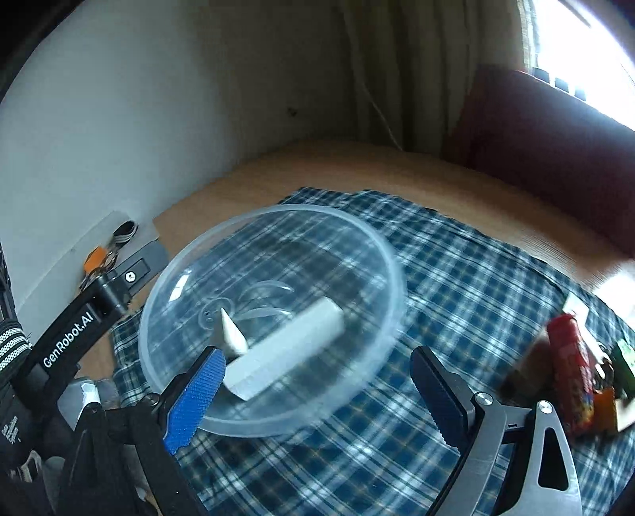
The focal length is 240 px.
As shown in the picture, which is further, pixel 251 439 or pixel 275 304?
pixel 275 304

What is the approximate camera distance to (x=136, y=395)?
16.2cm

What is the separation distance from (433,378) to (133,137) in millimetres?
591

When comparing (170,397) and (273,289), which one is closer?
(170,397)

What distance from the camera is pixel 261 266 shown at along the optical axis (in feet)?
0.85

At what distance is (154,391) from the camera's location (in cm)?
13.4

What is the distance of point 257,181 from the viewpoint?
16.74 inches

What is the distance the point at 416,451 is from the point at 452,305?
4.71 inches

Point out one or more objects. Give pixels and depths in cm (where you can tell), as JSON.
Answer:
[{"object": "long white block", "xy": [290, 349], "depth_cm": 15.7}, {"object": "red packet", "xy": [572, 377]}, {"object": "small white wedge", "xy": [232, 335]}]

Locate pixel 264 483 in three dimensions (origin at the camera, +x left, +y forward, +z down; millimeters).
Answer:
(31, 114, 131)

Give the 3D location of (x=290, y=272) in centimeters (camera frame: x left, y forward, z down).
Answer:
(2.3, 24.3, -0.6)

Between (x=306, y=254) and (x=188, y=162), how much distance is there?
0.41 m

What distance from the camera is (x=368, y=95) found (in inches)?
21.23

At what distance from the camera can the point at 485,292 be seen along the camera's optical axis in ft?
0.60

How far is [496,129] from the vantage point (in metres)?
0.32

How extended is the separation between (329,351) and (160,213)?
499 mm

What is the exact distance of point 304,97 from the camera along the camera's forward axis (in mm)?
537

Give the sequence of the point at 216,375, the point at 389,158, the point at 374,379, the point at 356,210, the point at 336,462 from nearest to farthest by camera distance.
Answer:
the point at 216,375, the point at 336,462, the point at 374,379, the point at 356,210, the point at 389,158
